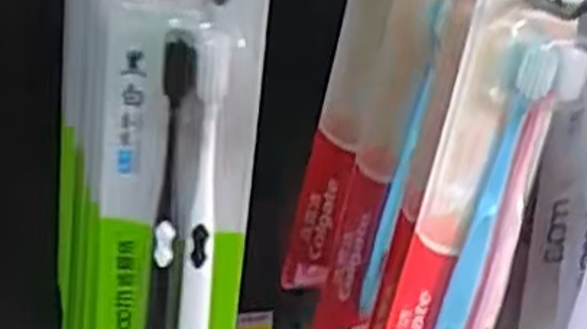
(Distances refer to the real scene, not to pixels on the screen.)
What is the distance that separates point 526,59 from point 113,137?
18.0cm

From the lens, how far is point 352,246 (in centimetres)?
53.5

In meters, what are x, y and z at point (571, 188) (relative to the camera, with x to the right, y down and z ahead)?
(0.148, 0.013, 0.539)

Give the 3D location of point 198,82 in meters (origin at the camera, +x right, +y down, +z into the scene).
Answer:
(-0.037, -0.032, 0.388)

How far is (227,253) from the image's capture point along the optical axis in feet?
1.412

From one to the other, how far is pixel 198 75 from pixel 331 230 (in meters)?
0.220

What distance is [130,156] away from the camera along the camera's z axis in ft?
1.396

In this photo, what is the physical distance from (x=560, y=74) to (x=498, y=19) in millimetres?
37

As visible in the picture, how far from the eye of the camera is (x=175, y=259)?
427 mm

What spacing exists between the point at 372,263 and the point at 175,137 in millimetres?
179

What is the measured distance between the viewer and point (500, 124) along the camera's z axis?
17.62 inches

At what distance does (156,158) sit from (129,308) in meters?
0.076

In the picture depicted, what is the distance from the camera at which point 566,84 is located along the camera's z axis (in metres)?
0.450

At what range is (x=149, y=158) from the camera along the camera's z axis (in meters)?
0.420

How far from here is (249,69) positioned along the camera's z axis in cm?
39.5

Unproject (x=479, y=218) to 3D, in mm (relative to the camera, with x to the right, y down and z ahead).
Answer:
(84, 25, 458)

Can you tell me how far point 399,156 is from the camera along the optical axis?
53.0 centimetres
